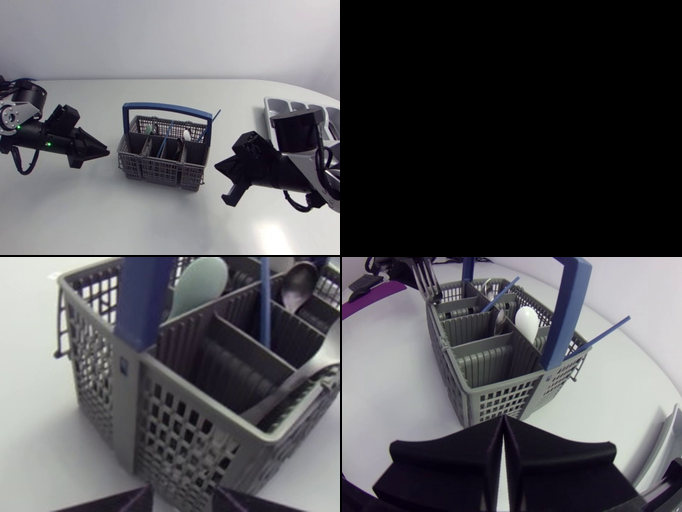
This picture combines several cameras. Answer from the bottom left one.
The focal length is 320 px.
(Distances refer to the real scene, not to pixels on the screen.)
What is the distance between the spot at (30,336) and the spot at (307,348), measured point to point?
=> about 266 mm
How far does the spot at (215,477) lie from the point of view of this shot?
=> about 152 mm
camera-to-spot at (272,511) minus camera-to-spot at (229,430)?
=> about -64 mm
